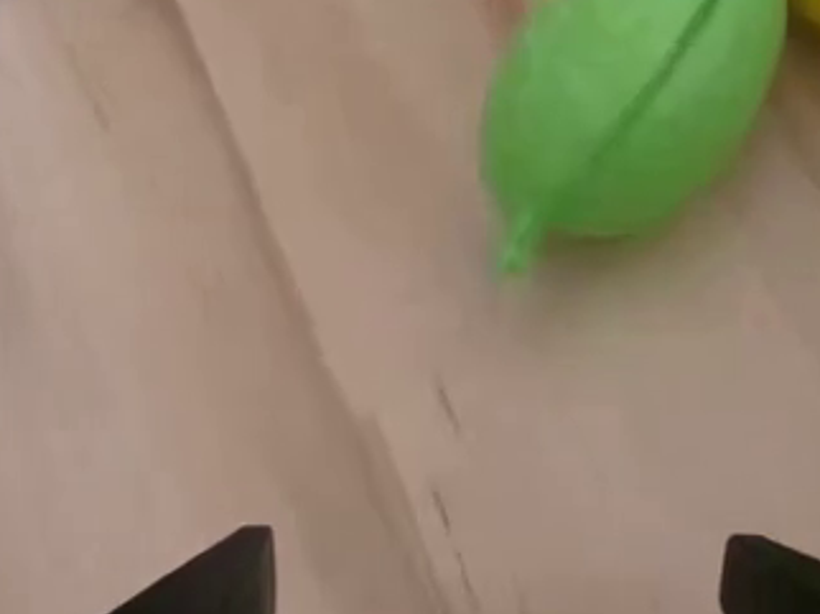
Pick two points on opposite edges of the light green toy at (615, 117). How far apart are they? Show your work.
Real span ≈ 5.1 cm
Opposite edges: (487, 117), (755, 117)
Apparent span = 755 − 487 = 268 px
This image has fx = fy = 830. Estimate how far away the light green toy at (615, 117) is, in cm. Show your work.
Distance = focal length × real span / apparent span = 830 × 5.1 / 268 = 15.8 cm
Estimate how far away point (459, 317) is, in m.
0.189
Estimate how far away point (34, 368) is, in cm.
21.0
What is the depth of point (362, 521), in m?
0.183
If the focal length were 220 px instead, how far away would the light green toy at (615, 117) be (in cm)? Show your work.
Distance = focal length × real span / apparent span = 220 × 5.1 / 268 = 4.2 cm
